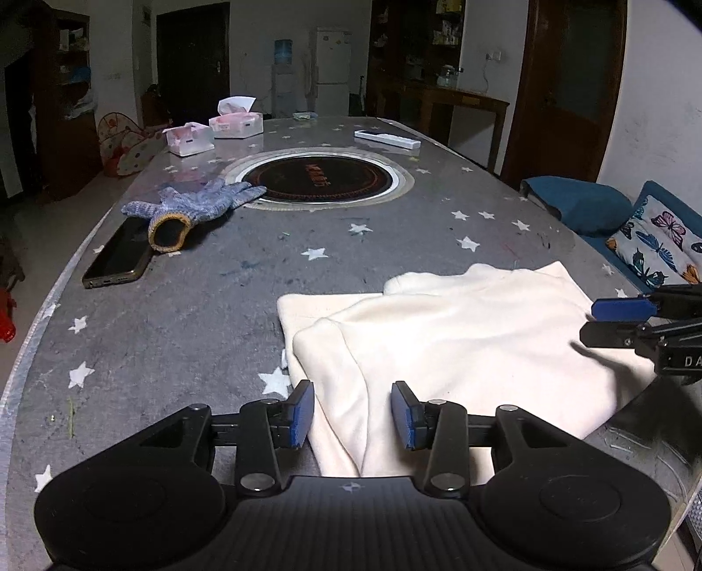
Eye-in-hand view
[request] Let me know the depth of the cream garment at [461, 334]. (in cm) Number only.
[reply] 20.0
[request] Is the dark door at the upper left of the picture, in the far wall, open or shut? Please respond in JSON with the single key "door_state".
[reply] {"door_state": "shut"}
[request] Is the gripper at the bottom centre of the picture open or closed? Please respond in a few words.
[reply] The gripper is open.
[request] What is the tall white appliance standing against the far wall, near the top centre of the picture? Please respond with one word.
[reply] Refrigerator
[request] So how far is the round burner at [323, 180] from point [324, 249] (cm)? Number only.
[reply] 21.4
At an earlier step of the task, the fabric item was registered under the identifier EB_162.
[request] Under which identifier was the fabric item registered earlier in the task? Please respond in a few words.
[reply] Identifier EB_162
